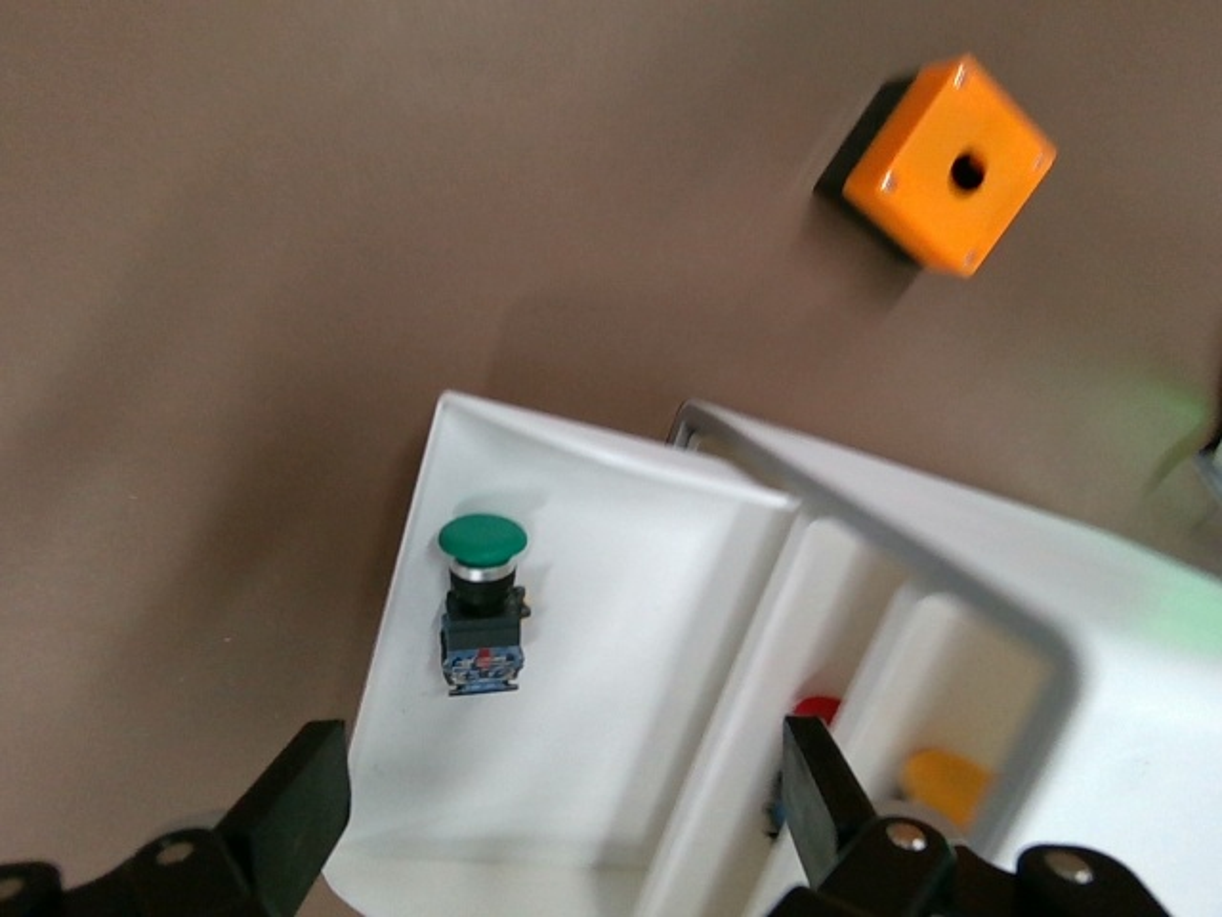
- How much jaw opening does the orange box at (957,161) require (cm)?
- Maybe 8.3 centimeters.
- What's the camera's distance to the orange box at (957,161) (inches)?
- Approximately 14.6 inches.
